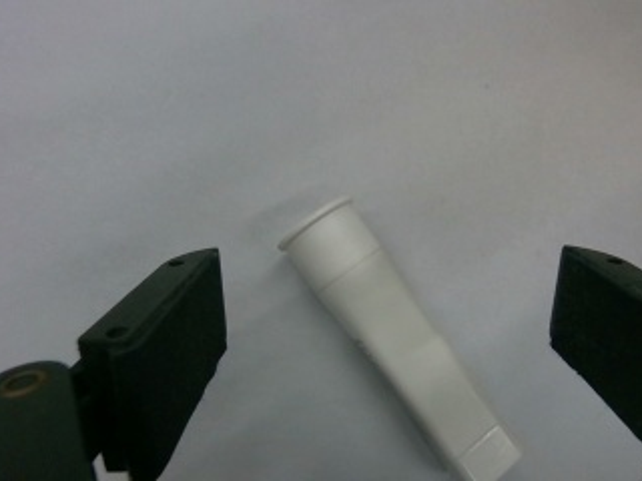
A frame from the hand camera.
1. Can you tell how much farther the camera is from the spot at (81,263) than from the spot at (602,367)?
6.1 cm
2. Give the 3D distance separating the white marker at (396,355) and the spot at (602,367).
5.3 cm
3. Range to the white marker at (396,355)?
12.0 cm
4. What depth would a depth sensor at the camera report for the spot at (237,99)?
15.6 cm
5. What's the camera depth reading for the spot at (181,239)?
14.4 cm
